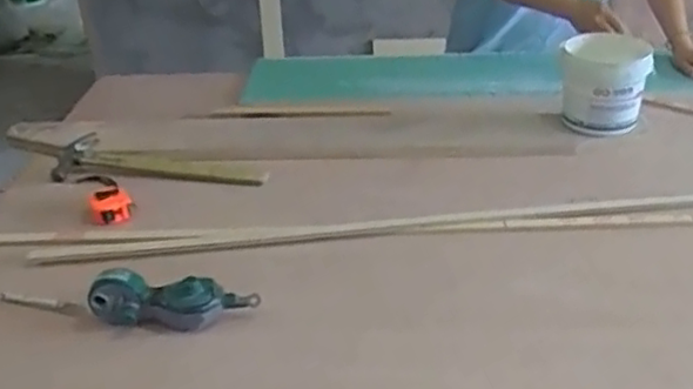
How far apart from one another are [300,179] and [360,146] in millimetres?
151

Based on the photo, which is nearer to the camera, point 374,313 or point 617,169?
point 374,313

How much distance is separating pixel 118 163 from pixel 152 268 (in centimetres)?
30.7

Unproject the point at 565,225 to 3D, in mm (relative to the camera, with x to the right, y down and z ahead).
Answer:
(338, 47, 1171)

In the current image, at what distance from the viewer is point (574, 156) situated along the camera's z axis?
1.35 m

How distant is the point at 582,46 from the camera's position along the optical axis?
141.3 centimetres

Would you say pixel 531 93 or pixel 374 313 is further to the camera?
pixel 531 93

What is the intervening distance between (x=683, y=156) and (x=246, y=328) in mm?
863

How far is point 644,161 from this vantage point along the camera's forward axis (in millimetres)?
1357

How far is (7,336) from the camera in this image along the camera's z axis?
994mm

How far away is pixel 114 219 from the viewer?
1223mm

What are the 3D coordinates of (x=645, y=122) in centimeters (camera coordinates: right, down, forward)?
(56.8, -13.6, 143.2)

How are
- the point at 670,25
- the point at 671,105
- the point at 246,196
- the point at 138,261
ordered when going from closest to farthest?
1. the point at 138,261
2. the point at 246,196
3. the point at 671,105
4. the point at 670,25

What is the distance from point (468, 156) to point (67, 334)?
0.70m

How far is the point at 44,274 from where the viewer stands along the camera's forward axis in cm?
110.4

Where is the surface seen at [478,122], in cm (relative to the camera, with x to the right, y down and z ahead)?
(25.2, -13.7, 145.4)

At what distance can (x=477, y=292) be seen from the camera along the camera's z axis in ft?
3.43

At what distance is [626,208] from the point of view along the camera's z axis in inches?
46.81

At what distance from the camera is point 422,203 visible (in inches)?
51.28

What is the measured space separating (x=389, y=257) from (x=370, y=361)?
0.659ft

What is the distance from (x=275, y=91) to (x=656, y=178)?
80.4 cm

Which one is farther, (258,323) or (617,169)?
(617,169)

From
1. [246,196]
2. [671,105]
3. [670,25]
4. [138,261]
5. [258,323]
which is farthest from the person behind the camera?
[670,25]
